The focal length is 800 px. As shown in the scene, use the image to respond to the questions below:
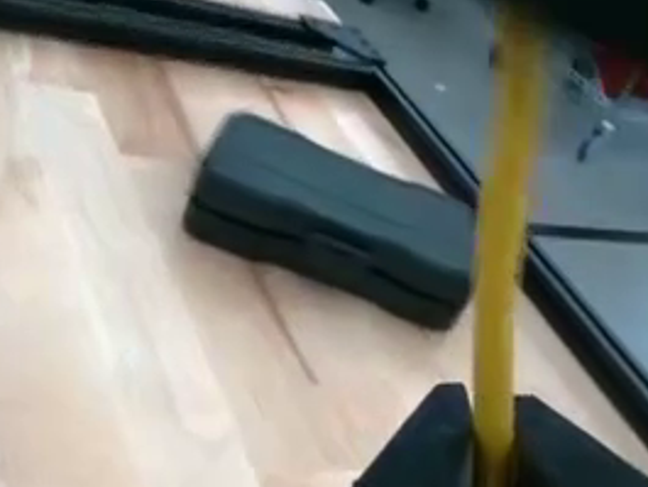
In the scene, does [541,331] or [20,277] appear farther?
[541,331]

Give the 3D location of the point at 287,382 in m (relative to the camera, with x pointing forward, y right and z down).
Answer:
(0.354, -0.015, 0.062)

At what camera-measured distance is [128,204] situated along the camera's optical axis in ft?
1.36

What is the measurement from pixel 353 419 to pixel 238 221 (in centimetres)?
11.8

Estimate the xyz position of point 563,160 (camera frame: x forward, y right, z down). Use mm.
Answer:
(2858, 888, -308)

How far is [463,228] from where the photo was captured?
44.3 centimetres

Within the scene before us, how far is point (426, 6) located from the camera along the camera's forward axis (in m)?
3.66

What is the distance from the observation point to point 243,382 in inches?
13.56

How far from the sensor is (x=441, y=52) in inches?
127.24

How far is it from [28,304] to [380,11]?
10.424 ft

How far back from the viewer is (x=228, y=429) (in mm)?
321

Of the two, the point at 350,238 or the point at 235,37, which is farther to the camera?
the point at 235,37

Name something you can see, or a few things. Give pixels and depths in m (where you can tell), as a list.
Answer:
- black oblong case (338, 214): 0.407 m
- single yellow cord (495, 412)

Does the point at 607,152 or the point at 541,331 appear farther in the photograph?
the point at 607,152

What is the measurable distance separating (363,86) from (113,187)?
277 mm

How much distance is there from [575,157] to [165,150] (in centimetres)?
269.7

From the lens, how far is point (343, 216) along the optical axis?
407 millimetres

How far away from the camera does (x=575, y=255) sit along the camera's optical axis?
2298 mm
